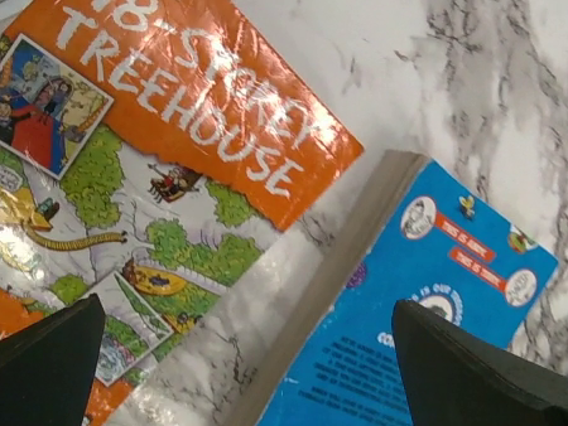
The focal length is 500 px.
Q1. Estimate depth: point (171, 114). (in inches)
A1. Approx. 7.8 inches.

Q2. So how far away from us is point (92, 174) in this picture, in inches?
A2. Approx. 7.6 inches.

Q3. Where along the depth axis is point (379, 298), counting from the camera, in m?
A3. Approx. 0.253 metres.

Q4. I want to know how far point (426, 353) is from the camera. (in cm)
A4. Approx. 11.9 centimetres.

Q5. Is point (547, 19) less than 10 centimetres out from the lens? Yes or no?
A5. No.

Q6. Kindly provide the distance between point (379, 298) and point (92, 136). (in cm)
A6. Approx. 15.6 centimetres.

